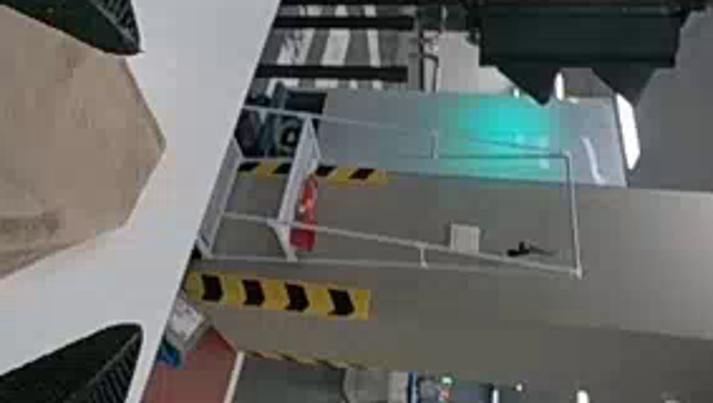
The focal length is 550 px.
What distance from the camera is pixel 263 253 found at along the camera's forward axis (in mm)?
2359

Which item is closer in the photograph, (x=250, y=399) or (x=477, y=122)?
(x=477, y=122)

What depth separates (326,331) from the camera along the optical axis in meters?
2.456

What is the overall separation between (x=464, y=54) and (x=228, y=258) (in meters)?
8.568

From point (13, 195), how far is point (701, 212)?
8.271 feet

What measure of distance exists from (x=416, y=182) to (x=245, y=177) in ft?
2.662

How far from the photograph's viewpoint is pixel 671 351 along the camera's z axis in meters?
2.099

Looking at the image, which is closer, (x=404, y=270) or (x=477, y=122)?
(x=404, y=270)

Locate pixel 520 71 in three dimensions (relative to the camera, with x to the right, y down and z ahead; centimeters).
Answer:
(64.3, -51.0, 213.2)

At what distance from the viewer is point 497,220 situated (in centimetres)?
235.3

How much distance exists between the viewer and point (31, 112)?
38.0 cm

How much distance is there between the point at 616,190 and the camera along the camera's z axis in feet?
7.782

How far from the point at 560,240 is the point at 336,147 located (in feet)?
3.664

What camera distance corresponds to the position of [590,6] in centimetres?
205.1

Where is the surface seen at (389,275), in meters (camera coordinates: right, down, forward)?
(0.134, 0.303, 2.253)

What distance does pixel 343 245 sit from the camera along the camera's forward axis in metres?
2.354

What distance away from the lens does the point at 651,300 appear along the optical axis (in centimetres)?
206.8

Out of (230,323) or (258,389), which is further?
(258,389)

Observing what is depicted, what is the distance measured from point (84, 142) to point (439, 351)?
2.207 m

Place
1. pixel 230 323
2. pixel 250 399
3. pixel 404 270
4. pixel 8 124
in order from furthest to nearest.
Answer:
pixel 250 399 → pixel 230 323 → pixel 404 270 → pixel 8 124

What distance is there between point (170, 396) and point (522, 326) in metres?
1.474

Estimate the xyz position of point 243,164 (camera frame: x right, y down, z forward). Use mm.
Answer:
(-549, -178, 2651)

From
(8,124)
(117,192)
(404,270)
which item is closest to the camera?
(8,124)
